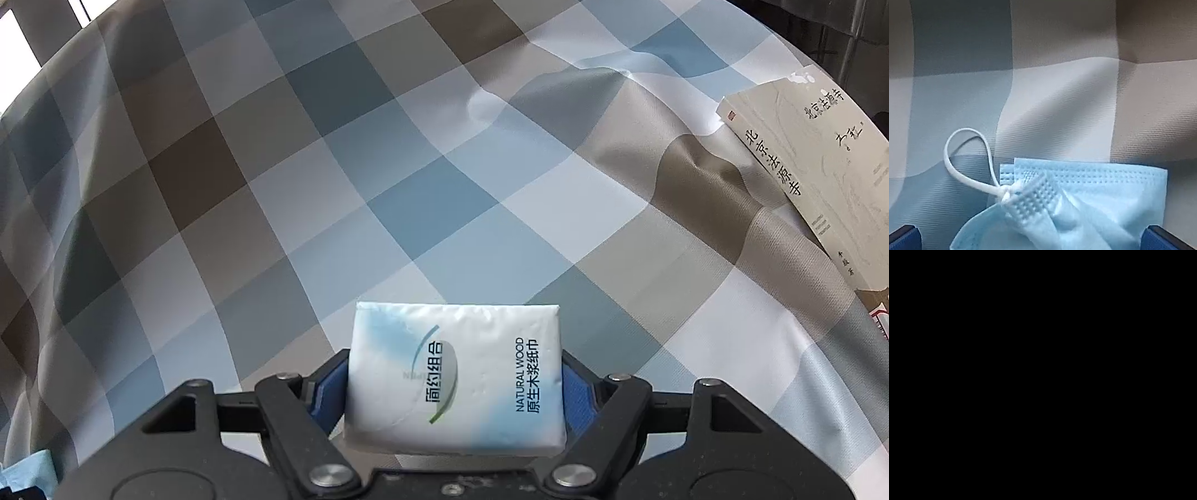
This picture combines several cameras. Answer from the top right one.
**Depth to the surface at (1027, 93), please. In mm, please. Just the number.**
183

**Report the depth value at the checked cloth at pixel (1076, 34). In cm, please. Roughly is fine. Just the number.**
20

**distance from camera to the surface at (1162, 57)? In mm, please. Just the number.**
183

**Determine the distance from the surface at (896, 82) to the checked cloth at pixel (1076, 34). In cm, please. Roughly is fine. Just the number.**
11

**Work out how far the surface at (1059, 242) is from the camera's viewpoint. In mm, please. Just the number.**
111

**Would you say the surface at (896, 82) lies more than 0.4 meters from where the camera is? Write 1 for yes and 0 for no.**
0

